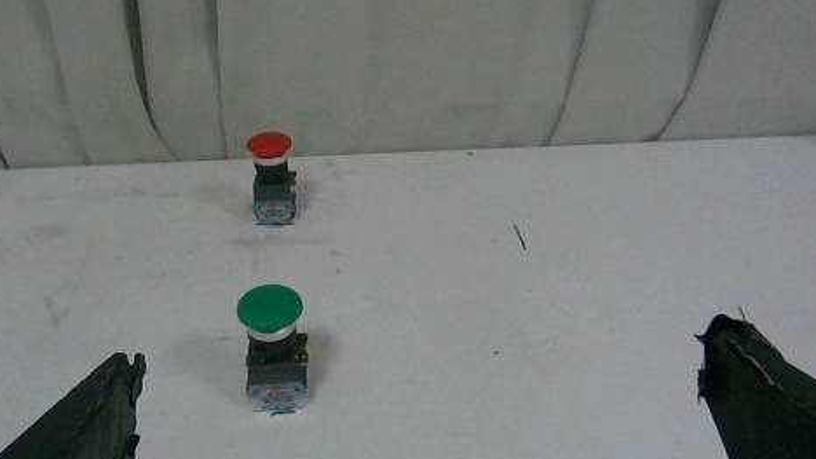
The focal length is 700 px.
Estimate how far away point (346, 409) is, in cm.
45.4
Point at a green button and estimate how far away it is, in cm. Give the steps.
Location: (269, 309)
Opposite edges: (238, 308), (302, 308)
Size in pixels = 302 - 238 = 64 px
True size ≈ 3.9 cm
Depth = focal length * true size / size in pixels = 700 * 3.9 / 64 = 42.7 cm
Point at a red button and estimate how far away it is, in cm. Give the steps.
Location: (272, 143)
Opposite edges: (248, 144), (292, 144)
Size in pixels = 292 - 248 = 44 px
True size ≈ 3.8 cm
Depth = focal length * true size / size in pixels = 700 * 3.8 / 44 = 60.5 cm
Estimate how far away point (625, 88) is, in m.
0.710
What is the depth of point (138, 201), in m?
0.681
